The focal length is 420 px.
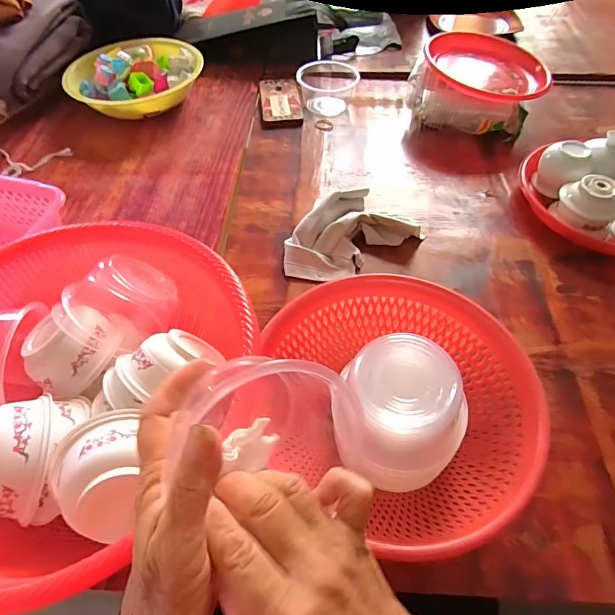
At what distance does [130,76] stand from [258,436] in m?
0.751

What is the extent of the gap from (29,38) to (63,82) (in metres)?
0.102

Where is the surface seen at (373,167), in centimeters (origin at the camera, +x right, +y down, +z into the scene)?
(10.9, -23.2, 70.5)

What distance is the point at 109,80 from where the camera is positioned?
2.510 ft

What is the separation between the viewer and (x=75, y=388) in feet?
1.399

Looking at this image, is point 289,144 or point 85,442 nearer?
point 85,442

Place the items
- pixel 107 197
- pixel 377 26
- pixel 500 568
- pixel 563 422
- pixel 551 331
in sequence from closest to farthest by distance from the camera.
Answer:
pixel 500 568
pixel 563 422
pixel 551 331
pixel 107 197
pixel 377 26

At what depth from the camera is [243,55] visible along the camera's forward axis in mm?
956

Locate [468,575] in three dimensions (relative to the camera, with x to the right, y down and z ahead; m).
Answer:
(0.139, 0.231, 0.366)

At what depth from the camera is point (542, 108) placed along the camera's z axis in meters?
0.827

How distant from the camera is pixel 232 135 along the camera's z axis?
2.537ft

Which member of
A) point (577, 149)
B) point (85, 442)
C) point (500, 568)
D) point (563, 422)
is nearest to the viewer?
point (85, 442)

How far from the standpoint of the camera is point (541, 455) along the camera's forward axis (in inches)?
13.38

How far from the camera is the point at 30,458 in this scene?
0.350 meters

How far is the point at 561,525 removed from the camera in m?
0.397

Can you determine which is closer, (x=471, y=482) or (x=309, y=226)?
(x=471, y=482)

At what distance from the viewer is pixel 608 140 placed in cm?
64.6

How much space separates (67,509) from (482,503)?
33.0 cm

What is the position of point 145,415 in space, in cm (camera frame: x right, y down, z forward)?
(-8.9, 5.9, 23.3)

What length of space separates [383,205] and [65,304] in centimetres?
45.0

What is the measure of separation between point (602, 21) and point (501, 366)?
1159mm

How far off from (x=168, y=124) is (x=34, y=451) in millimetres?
651

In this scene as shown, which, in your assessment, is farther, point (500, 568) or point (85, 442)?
point (500, 568)
